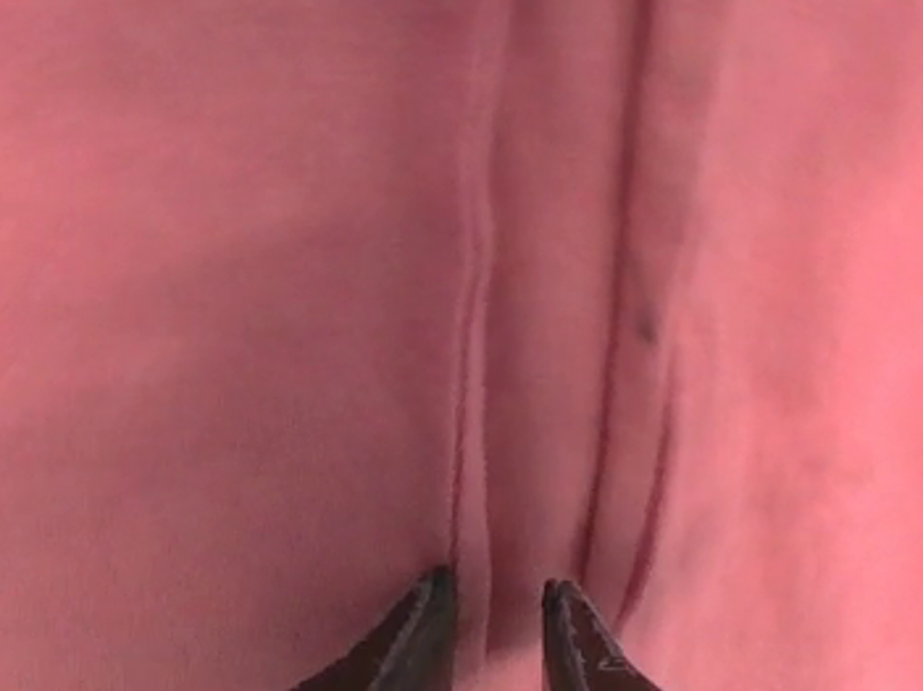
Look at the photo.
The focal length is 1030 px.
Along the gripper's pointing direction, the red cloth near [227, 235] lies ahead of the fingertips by 0.013 m.
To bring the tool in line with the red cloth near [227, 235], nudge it left.
